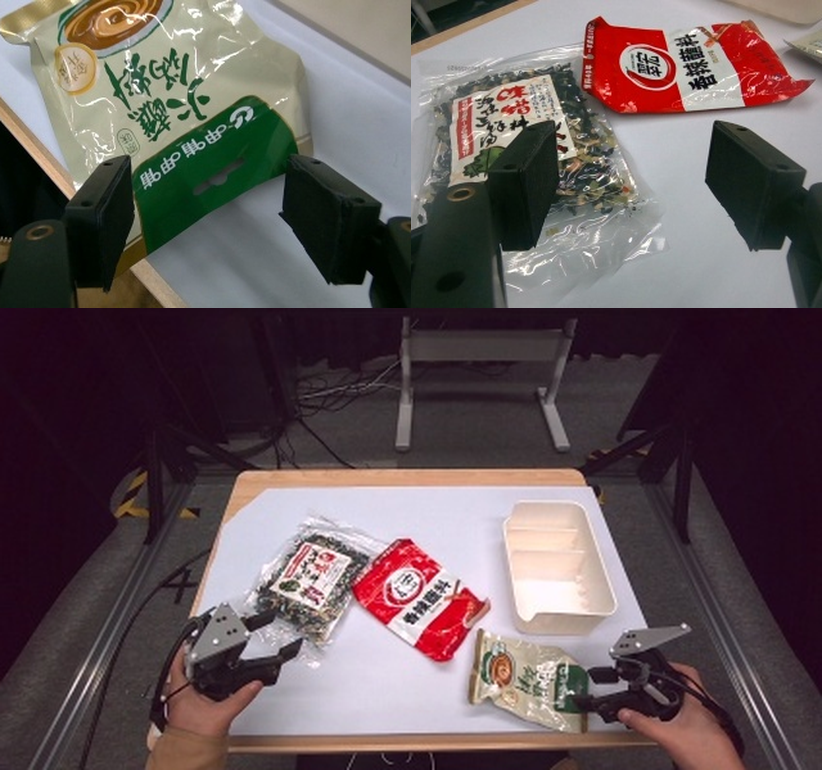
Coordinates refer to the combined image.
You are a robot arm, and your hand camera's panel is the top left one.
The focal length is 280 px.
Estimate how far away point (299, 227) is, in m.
0.088
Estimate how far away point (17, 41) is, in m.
0.168
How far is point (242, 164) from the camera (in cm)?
13.1
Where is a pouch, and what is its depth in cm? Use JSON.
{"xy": [171, 109], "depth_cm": 15.5}
